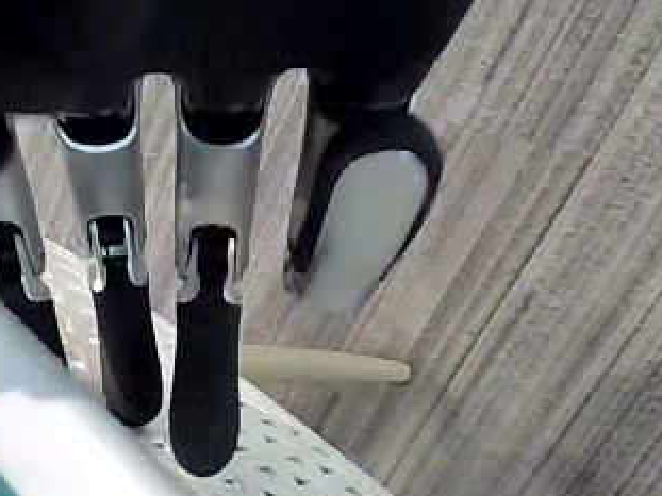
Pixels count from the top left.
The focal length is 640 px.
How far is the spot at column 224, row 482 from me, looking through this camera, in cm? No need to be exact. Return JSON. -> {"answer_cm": 14}
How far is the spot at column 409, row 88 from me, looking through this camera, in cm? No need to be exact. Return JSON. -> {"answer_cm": 8}
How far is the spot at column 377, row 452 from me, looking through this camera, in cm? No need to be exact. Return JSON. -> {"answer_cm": 70}
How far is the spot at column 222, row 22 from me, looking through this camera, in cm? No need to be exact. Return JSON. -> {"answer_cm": 6}
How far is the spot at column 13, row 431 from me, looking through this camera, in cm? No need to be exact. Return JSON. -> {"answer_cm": 8}
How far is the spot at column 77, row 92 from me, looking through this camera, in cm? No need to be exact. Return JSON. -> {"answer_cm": 6}
